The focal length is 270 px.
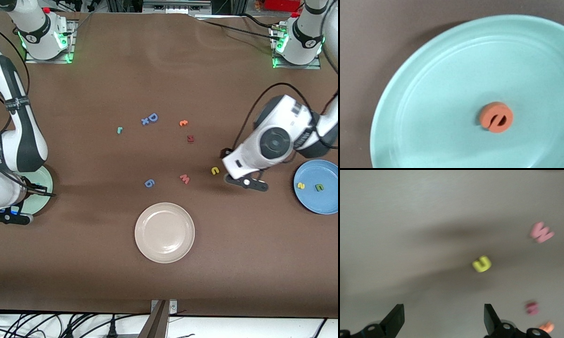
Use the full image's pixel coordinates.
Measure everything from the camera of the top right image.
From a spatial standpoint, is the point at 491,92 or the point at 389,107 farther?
the point at 491,92

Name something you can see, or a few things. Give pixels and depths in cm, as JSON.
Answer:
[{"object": "green plate", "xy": [431, 105], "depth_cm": 21.5}]

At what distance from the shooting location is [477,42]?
200 millimetres

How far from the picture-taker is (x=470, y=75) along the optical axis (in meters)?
0.213

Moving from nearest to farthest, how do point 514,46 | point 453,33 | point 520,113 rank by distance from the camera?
point 453,33, point 514,46, point 520,113

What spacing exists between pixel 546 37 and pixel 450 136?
0.108 meters

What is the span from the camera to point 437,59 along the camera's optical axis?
0.652 feet

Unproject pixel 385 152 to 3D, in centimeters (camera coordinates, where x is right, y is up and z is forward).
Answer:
(-5.1, -5.2, 20.6)

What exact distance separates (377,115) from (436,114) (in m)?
0.051

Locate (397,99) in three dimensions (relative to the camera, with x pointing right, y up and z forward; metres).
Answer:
(-0.040, -0.011, 0.197)

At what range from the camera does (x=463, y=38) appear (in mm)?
194

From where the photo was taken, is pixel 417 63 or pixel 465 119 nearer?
pixel 417 63

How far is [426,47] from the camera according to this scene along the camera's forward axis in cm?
17.8

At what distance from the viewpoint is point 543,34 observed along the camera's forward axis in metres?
0.200

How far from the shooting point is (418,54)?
17.8 centimetres

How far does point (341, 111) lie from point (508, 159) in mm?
151

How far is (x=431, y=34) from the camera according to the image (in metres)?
0.204

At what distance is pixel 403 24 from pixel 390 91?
0.163 ft
